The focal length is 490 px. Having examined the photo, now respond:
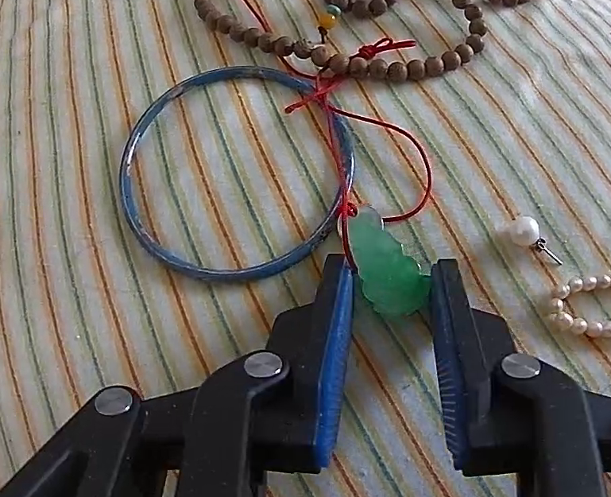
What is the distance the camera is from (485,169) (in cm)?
13.7

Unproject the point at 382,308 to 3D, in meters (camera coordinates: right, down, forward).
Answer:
(0.019, 0.015, 0.121)

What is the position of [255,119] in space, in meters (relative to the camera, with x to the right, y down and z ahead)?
(-0.016, -0.039, 0.147)

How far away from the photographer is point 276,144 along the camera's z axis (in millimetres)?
143

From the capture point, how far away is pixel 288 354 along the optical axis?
0.300 ft

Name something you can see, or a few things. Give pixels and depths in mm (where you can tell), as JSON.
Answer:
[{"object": "loose pearl pin", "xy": [523, 233], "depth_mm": 126}, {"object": "blue bangle", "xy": [235, 174]}, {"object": "green jade pendant", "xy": [386, 273], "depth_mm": 123}]

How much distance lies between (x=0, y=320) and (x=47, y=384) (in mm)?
26

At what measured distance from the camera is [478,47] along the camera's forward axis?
151 millimetres

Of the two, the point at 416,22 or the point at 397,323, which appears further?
the point at 416,22

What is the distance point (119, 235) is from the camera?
0.135 m

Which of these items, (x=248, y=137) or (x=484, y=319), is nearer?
(x=484, y=319)

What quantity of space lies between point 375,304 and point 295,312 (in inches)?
1.06

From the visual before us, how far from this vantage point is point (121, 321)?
0.126 meters

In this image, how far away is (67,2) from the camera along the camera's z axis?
177 mm

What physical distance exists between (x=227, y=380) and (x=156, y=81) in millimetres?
114

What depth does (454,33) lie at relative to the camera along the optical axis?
0.516ft

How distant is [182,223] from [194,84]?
0.049 m
